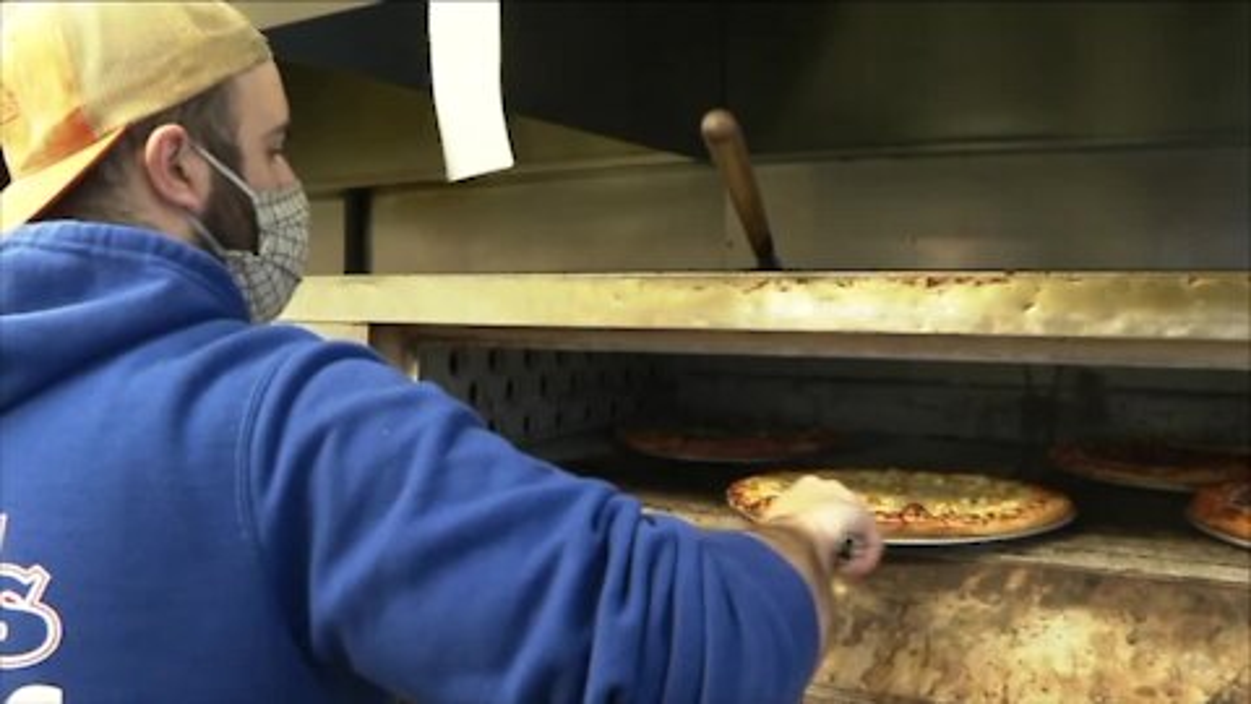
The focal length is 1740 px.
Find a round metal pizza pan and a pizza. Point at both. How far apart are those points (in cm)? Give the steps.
Round metal pizza pan: pixel (978, 538), depth ≈ 179.8 cm
Pizza: pixel (923, 501), depth ≈ 196.9 cm
Offset across the image ≈ 3.6 cm
Depth offset = 196.9 - 179.8 = 17.1 cm
Total distance = sqrt(offset across the image^2 + depth offset^2) = sqrt(3.6^2 + 17.1^2) = 17.5 cm
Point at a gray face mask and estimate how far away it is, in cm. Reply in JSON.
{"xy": [272, 246], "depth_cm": 148.0}
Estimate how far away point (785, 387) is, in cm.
261.0
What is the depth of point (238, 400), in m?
1.256
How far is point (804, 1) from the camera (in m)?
2.618
